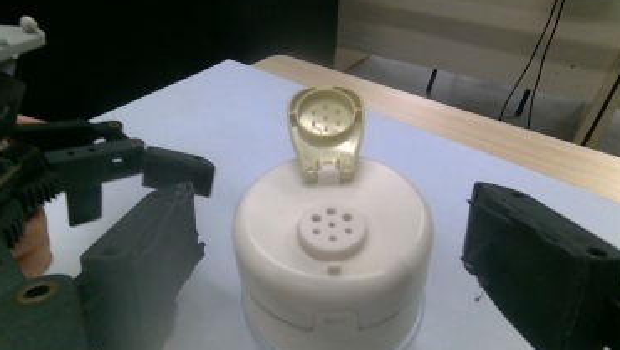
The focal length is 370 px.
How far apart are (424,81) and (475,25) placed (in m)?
0.528

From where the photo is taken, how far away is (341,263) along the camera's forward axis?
118 millimetres

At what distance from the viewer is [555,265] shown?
0.231 ft

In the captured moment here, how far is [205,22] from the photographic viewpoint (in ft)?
2.789

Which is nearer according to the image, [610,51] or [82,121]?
[82,121]

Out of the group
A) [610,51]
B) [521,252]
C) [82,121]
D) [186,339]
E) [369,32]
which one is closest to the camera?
[521,252]

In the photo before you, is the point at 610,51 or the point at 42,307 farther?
the point at 610,51

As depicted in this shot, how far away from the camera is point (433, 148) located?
358mm

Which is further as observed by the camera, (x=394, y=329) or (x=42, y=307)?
(x=394, y=329)

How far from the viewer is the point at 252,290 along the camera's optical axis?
0.430 feet

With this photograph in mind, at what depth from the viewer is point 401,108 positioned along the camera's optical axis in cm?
46.4

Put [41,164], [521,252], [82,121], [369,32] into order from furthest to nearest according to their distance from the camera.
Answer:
[369,32] → [82,121] → [41,164] → [521,252]

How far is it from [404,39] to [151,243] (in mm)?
1576

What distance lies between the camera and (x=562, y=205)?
29.2 centimetres

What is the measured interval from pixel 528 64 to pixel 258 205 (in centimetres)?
140.7

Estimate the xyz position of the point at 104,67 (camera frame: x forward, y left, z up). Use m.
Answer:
(0.708, 0.408, 0.213)

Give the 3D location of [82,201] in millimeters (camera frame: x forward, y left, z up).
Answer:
(196, 125, -15)

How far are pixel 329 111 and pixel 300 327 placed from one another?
9.0cm

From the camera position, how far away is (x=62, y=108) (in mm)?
673

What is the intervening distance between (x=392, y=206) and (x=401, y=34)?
1.501 meters

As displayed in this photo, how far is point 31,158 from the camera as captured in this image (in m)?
0.159

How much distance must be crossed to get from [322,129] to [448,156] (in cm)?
22.5

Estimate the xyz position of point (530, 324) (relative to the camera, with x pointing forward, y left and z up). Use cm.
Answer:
(7.8, -4.7, -3.2)
